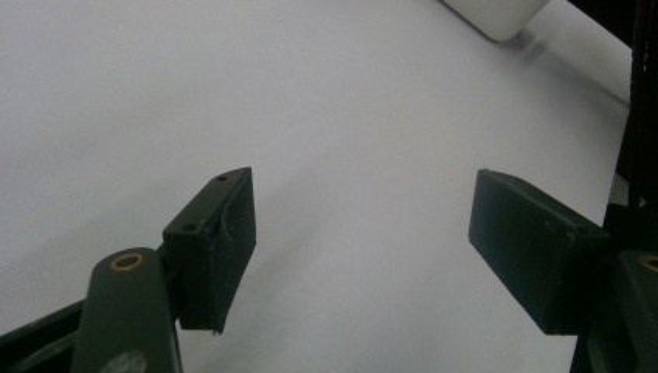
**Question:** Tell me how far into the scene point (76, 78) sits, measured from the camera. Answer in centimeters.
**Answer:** 16.5 centimeters.

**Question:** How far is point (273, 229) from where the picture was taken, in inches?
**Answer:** 6.4 inches.

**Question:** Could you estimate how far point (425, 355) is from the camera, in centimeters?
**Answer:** 15.7 centimeters.

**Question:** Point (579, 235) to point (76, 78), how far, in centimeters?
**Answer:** 21.0 centimeters.

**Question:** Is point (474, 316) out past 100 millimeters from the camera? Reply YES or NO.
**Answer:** YES.

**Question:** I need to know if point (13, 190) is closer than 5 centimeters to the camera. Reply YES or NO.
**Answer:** NO.

